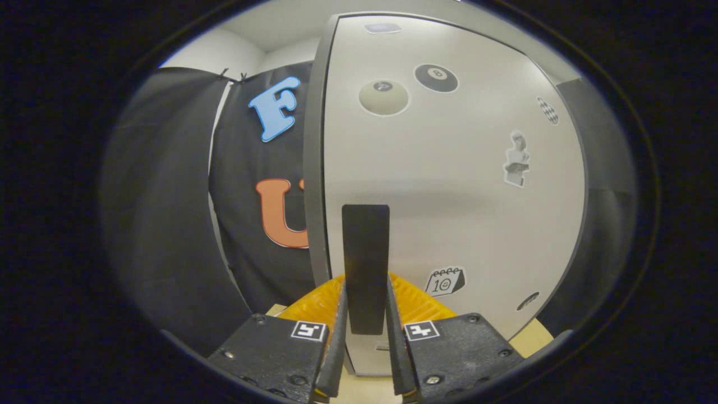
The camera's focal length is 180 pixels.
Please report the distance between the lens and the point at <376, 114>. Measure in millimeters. 150 millimeters
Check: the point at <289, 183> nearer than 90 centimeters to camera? Yes
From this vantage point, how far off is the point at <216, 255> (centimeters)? 59.7 centimeters
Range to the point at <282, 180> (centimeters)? 68.2 centimeters
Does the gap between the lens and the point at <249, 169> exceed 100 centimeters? No
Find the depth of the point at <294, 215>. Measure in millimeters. 685 millimeters
